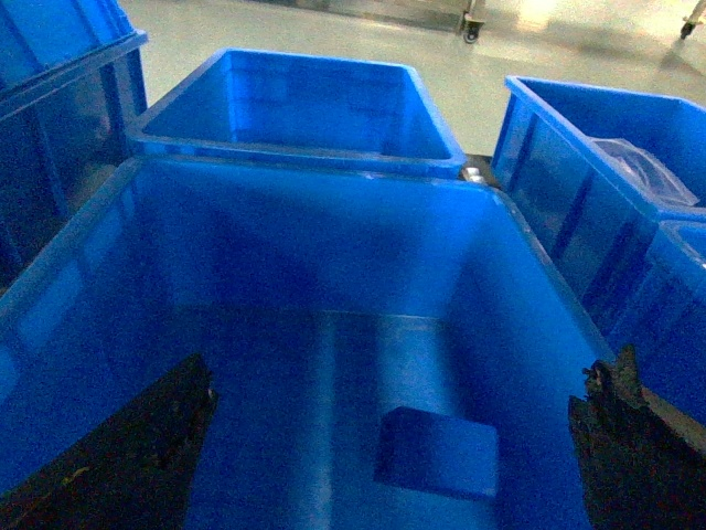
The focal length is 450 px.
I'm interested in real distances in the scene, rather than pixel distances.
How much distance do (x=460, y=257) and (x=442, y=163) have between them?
9.0 centimetres

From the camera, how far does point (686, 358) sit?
34.4cm

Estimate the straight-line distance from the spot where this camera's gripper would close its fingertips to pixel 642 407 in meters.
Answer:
0.047

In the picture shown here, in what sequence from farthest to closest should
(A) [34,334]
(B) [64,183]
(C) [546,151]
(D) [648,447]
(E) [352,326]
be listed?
(C) [546,151], (B) [64,183], (E) [352,326], (A) [34,334], (D) [648,447]

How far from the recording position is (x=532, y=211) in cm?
67.9

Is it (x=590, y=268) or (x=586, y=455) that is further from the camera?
(x=590, y=268)

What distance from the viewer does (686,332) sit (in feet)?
1.136

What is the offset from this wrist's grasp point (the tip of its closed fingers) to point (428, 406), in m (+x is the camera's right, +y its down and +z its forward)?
(0.048, 0.091, 0.291)

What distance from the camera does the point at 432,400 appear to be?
39.6cm

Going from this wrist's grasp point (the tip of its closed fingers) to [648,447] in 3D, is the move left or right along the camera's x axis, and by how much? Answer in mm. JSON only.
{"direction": "right", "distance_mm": 42}

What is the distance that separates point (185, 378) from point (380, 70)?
74.4 centimetres

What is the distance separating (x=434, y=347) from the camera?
0.442m

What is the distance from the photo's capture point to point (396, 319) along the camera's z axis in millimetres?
466

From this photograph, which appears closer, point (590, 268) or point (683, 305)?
point (683, 305)

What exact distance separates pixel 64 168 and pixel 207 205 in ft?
0.880

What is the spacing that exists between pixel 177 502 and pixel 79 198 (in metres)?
0.612

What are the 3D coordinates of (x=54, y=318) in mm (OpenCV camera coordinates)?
(-168, 23, 241)

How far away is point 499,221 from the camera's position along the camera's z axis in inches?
14.76

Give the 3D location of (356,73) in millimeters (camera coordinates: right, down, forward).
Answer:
(-11, -339, 739)

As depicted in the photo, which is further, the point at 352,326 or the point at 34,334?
the point at 352,326

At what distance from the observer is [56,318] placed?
243mm

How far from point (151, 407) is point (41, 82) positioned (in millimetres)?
532

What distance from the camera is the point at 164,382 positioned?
0.089 meters

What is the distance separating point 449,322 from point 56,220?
1.527 ft

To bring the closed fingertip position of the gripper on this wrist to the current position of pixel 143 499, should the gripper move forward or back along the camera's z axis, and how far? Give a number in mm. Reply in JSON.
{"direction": "back", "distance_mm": 31}

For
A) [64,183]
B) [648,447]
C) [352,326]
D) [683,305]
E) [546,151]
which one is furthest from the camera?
[546,151]

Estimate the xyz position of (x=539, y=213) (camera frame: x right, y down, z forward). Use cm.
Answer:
(25.8, -9.3, 65.1)
